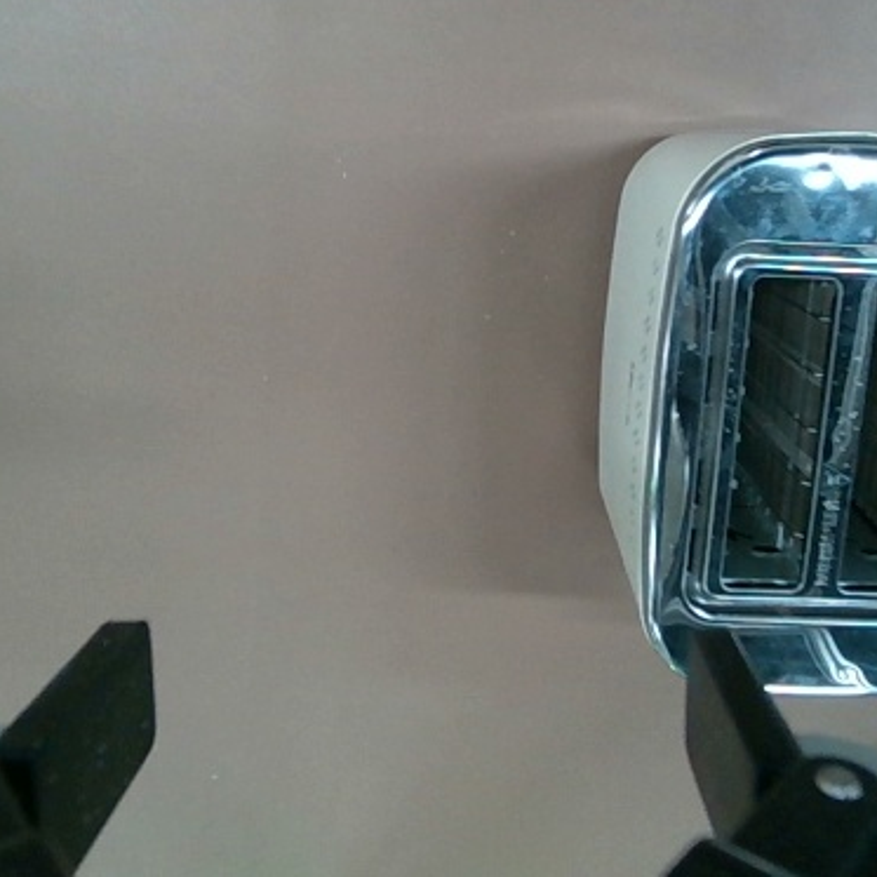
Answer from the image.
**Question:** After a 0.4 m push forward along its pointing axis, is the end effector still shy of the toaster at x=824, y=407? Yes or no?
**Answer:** No

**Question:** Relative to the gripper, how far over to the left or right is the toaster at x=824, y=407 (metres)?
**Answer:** 0.155 m right

